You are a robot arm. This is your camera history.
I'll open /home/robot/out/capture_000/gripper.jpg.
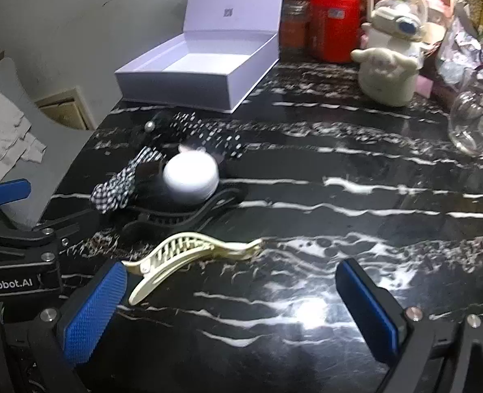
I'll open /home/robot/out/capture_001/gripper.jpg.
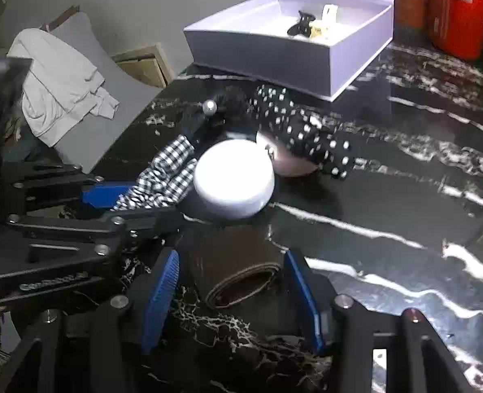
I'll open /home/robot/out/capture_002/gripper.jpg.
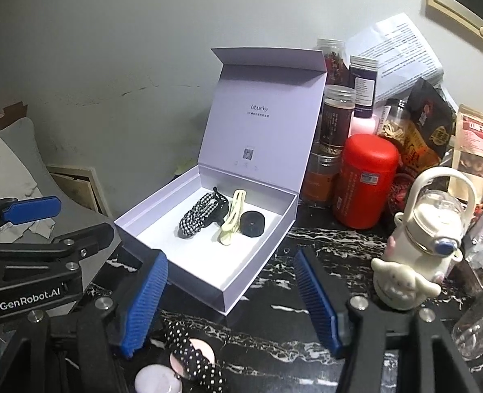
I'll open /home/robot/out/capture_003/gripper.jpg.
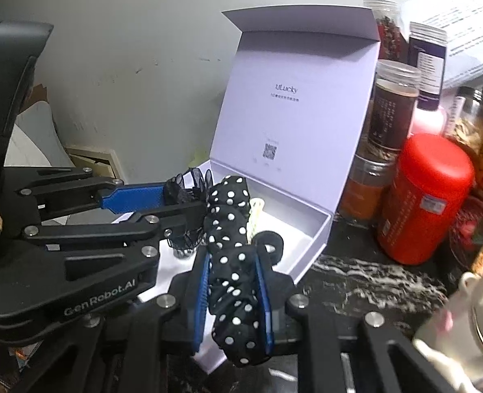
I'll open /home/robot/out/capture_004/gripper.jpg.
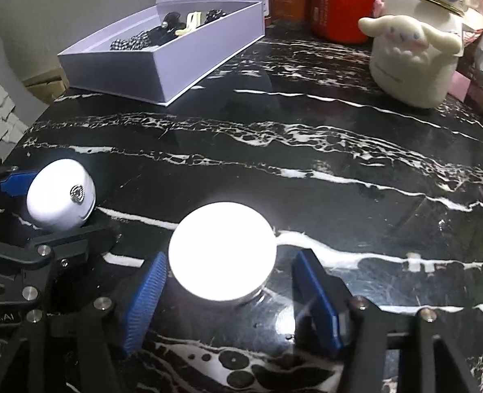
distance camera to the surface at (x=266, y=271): 104mm
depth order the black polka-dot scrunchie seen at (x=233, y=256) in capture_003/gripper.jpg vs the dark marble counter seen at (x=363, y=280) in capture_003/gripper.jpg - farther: the dark marble counter
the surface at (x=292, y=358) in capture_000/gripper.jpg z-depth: 145mm
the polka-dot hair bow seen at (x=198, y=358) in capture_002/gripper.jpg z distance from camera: 219mm
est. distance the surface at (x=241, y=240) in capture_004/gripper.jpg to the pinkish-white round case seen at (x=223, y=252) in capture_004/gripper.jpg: 10mm
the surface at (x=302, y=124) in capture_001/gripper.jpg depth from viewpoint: 142mm
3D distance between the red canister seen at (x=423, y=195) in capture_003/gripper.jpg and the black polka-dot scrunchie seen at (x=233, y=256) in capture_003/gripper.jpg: 231mm
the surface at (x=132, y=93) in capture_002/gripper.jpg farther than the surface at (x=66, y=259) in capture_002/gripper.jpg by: 524mm
